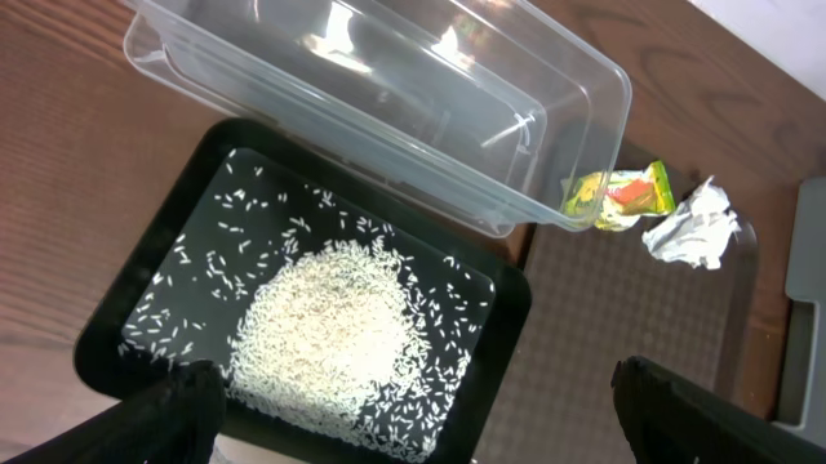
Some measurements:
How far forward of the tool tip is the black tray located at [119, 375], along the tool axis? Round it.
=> Roughly 13 cm.
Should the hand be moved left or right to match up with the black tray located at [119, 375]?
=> Easy: left.
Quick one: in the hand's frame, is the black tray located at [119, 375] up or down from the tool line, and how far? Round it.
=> You'd move 13 cm down.
